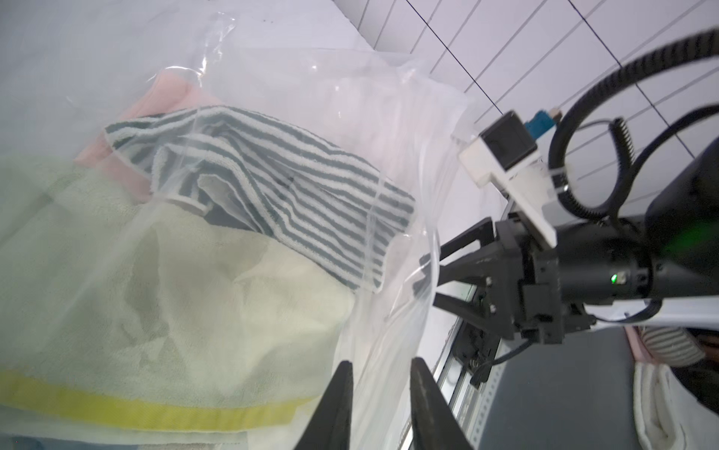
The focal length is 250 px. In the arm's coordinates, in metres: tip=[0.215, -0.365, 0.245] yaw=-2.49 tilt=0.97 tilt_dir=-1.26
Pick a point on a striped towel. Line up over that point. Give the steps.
Striped towel: at (223, 156)
Spot straight below the gripper: (283, 354)
Gap right in the picture ≈ -0.093 m
Gap up in the picture ≈ 0.183 m
Picture right, in the arm's axes = (cos(yaw), sin(yaw)) = (cos(-2.49), sin(-2.49)) = (-0.795, -0.606)
Picture up, in the arm's axes = (-sin(yaw), cos(yaw)) = (0.606, -0.795)
Move = gap right × picture right + gap up × picture up = -0.093 × (-0.795, -0.606) + 0.183 × (0.606, -0.795) = (0.185, -0.089) m
Goal = tip + move = (0.215, -0.365) + (0.185, -0.089) = (0.400, -0.454) m
Distance to move = √(0.185² + (-0.089)²) = 0.205 m
Lined up before moving (within 0.02 m)? 0.205 ≥ 0.02, so no
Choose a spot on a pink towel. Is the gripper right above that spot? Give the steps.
Pink towel: at (173, 94)
Spot straight below the gripper: (283, 354)
Gap right in the picture ≈ -0.171 m
Gap up in the picture ≈ 0.280 m
Picture right, in the arm's axes = (cos(yaw), sin(yaw)) = (cos(-2.49), sin(-2.49)) = (-0.795, -0.606)
Picture up, in the arm's axes = (-sin(yaw), cos(yaw)) = (0.606, -0.795)
Move = gap right × picture right + gap up × picture up = -0.171 × (-0.795, -0.606) + 0.280 × (0.606, -0.795) = (0.306, -0.119) m
Goal = tip + move = (0.215, -0.365) + (0.306, -0.119) = (0.521, -0.484) m
Distance to move = √(0.306² + (-0.119)²) = 0.328 m
Lined up (within 0.02 m)? 0.328 ≥ 0.02, so no
